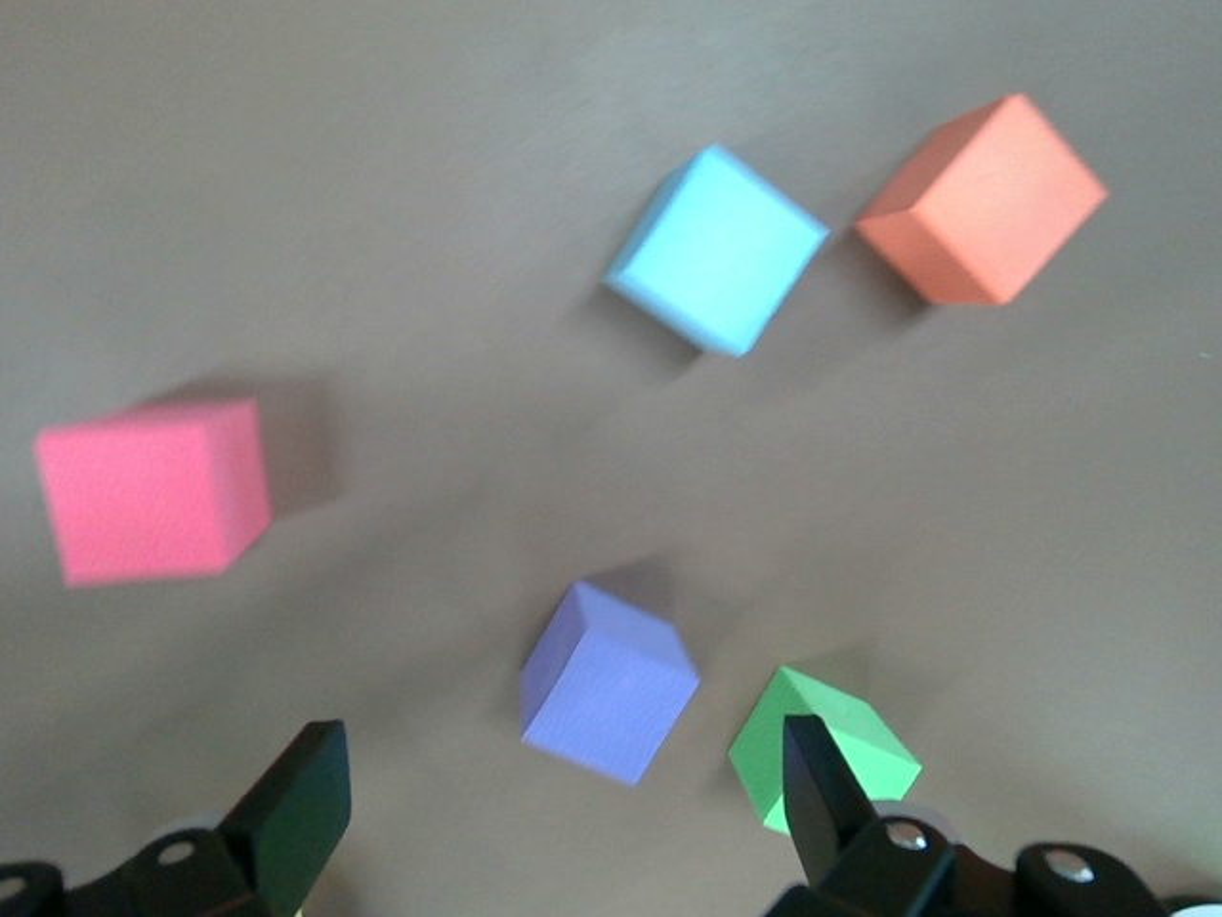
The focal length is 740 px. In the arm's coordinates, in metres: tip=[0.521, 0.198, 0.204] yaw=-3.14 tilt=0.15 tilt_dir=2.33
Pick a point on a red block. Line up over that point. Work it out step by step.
Red block: at (155, 493)
Going straight down, the gripper lands at: (546, 489)
Error right in the image ≈ -0.153 m
Error up in the image ≈ 0.020 m
Image right, in the arm's axes = (cos(yaw), sin(yaw)) = (cos(-3.14), sin(-3.14)) = (-1.000, -0.002)
Image up, in the arm's axes = (-sin(yaw), cos(yaw)) = (0.002, -1.000)
Move = error right × image right + error up × image up = -0.153 × (-1.000, -0.002) + 0.020 × (0.002, -1.000) = (0.153, -0.020) m
Goal = tip + move = (0.521, 0.198) + (0.153, -0.020) = (0.674, 0.178) m
Distance to move = √(0.153² + (-0.020)²) = 0.154 m
Lined up before moving (within 0.02 m)? 0.154 ≥ 0.02, so no
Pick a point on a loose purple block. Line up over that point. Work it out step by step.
Loose purple block: at (606, 684)
Going straight down, the gripper lands at: (546, 489)
Error right in the image ≈ 0.023 m
Error up in the image ≈ -0.076 m
Image right, in the arm's axes = (cos(yaw), sin(yaw)) = (cos(-3.14), sin(-3.14)) = (-1.000, -0.002)
Image up, in the arm's axes = (-sin(yaw), cos(yaw)) = (0.002, -1.000)
Move = error right × image right + error up × image up = 0.023 × (-1.000, -0.002) + (-0.076) × (0.002, -1.000) = (-0.023, 0.076) m
Goal = tip + move = (0.521, 0.198) + (-0.023, 0.076) = (0.498, 0.274) m
Distance to move = √((-0.023)² + 0.076²) = 0.079 m
Lined up before moving (within 0.02 m)? 0.079 ≥ 0.02, so no
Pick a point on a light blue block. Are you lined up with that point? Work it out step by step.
Light blue block: at (718, 247)
Going straight down, the gripper lands at: (546, 489)
Error right in the image ≈ 0.070 m
Error up in the image ≈ 0.112 m
Image right, in the arm's axes = (cos(yaw), sin(yaw)) = (cos(-3.14), sin(-3.14)) = (-1.000, -0.002)
Image up, in the arm's axes = (-sin(yaw), cos(yaw)) = (0.002, -1.000)
Move = error right × image right + error up × image up = 0.070 × (-1.000, -0.002) + 0.112 × (0.002, -1.000) = (-0.070, -0.112) m
Goal = tip + move = (0.521, 0.198) + (-0.070, -0.112) = (0.451, 0.086) m
Distance to move = √((-0.070)² + (-0.112)²) = 0.132 m
Lined up (within 0.02 m)? 0.132 ≥ 0.02, so no
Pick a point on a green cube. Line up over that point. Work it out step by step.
Green cube: at (762, 751)
Going straight down, the gripper lands at: (546, 489)
Error right in the image ≈ 0.109 m
Error up in the image ≈ -0.141 m
Image right, in the arm's axes = (cos(yaw), sin(yaw)) = (cos(-3.14), sin(-3.14)) = (-1.000, -0.002)
Image up, in the arm's axes = (-sin(yaw), cos(yaw)) = (0.002, -1.000)
Move = error right × image right + error up × image up = 0.109 × (-1.000, -0.002) + (-0.141) × (0.002, -1.000) = (-0.109, 0.141) m
Goal = tip + move = (0.521, 0.198) + (-0.109, 0.141) = (0.412, 0.339) m
Distance to move = √((-0.109)² + 0.141²) = 0.178 m
Lined up before moving (within 0.02 m)? 0.178 ≥ 0.02, so no
